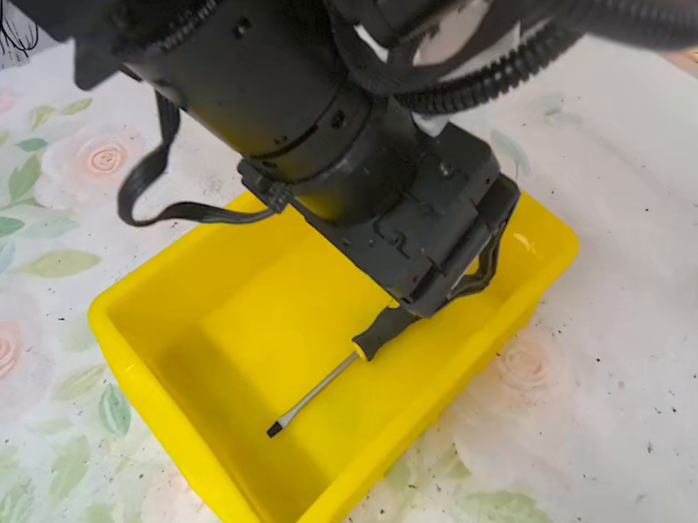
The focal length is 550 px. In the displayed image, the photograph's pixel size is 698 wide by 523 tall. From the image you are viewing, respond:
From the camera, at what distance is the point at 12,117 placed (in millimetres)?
528

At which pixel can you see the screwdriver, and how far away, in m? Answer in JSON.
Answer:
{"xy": [382, 334], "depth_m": 0.360}

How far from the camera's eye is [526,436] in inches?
13.13

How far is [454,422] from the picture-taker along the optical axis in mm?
342

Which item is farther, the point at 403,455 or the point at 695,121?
the point at 695,121

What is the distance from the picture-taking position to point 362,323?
1.247ft

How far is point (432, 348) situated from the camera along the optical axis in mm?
367

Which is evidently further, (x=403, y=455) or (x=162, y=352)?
(x=162, y=352)

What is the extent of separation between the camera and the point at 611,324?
37.1cm

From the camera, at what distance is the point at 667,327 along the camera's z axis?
0.366 m

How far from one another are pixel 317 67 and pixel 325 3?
0.016 metres

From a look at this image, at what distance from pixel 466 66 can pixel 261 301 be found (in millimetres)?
268

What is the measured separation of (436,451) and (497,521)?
0.164ft

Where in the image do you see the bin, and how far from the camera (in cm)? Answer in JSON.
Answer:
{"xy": [191, 433], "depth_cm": 27.3}

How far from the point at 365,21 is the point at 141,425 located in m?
0.298

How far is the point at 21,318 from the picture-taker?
40.7 centimetres

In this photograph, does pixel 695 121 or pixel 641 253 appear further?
pixel 695 121

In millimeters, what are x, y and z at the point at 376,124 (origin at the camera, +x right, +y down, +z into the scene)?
(10, -45, 194)

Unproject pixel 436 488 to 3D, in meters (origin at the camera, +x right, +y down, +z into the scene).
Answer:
(0.052, 0.127, 0.322)
